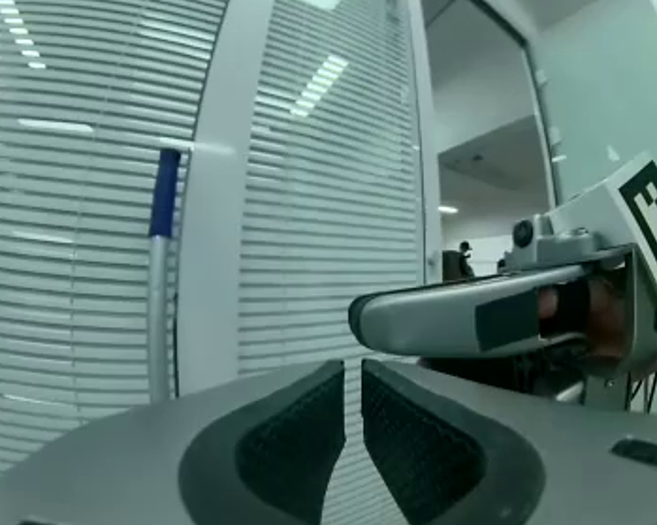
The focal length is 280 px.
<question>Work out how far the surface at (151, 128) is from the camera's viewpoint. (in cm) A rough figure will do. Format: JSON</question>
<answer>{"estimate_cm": 39}</answer>
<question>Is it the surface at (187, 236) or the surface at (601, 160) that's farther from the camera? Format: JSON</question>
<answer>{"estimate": "surface at (601, 160)"}</answer>
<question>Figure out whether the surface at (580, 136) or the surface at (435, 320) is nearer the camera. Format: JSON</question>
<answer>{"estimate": "surface at (435, 320)"}</answer>
